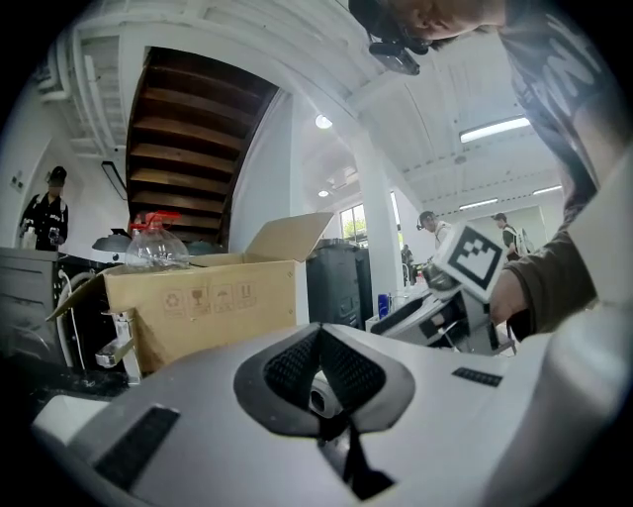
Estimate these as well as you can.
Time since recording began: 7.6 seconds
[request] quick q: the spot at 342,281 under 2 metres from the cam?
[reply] yes
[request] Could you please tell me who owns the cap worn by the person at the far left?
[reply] Sorry, the photo can't show that.
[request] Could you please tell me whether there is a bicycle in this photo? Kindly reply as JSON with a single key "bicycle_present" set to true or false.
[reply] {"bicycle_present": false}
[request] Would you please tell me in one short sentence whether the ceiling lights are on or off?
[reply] The ceiling lights are switched on.
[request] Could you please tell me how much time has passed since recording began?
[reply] 7.6 seconds
